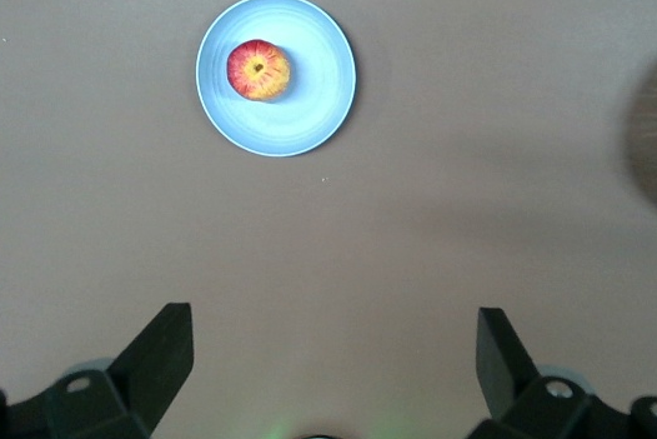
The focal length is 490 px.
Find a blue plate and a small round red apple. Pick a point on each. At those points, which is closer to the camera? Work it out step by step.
Blue plate: at (289, 125), depth: about 62.6 cm
Small round red apple: at (257, 66), depth: about 56.2 cm
Comparison: 56.2 < 62.6
Closer to the camera: small round red apple
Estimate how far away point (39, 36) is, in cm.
63.1
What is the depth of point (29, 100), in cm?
64.6
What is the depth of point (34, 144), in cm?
65.6
